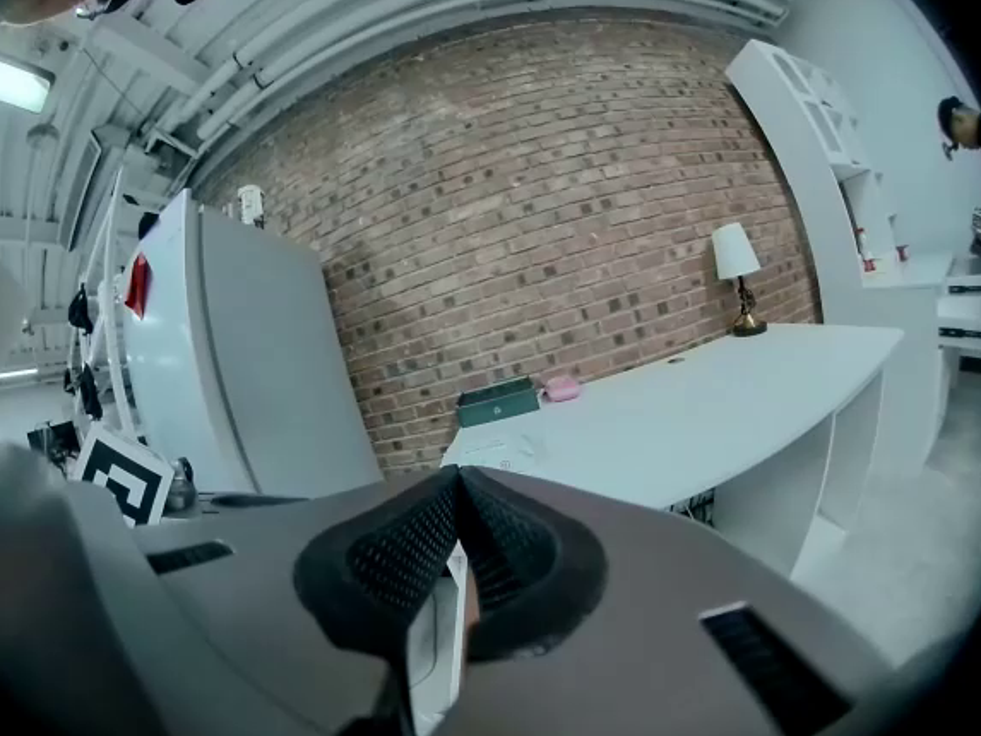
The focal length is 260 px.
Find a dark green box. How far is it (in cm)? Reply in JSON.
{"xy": [507, 399], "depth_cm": 77.7}
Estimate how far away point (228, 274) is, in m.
0.529
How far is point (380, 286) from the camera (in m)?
0.999
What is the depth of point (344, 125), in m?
1.009
